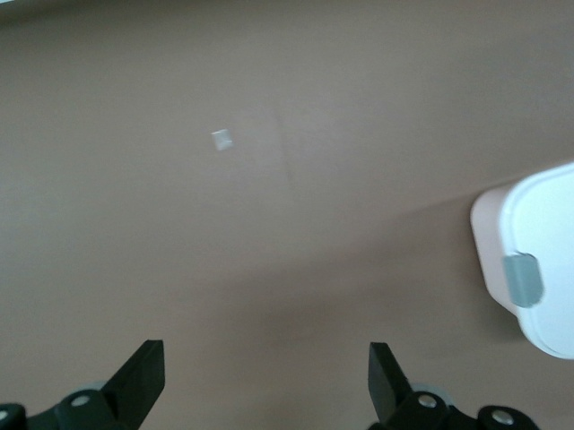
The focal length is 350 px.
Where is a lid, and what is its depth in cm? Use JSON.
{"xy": [536, 215], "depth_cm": 41.0}
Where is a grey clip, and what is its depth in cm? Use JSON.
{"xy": [521, 268], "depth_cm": 41.7}
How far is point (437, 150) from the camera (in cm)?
55.4
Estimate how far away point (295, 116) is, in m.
0.548
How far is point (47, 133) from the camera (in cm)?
55.9
